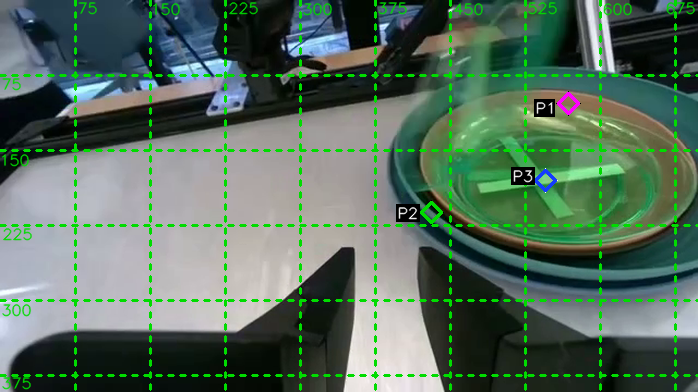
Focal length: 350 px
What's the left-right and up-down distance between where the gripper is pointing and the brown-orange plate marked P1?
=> Right 176 millimetres, up 30 millimetres.
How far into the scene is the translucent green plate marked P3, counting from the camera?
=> 259 millimetres.
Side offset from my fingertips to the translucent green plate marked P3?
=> Right 132 millimetres.
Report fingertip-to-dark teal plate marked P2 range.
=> 143 millimetres.
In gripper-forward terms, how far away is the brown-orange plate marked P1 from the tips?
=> 218 millimetres.
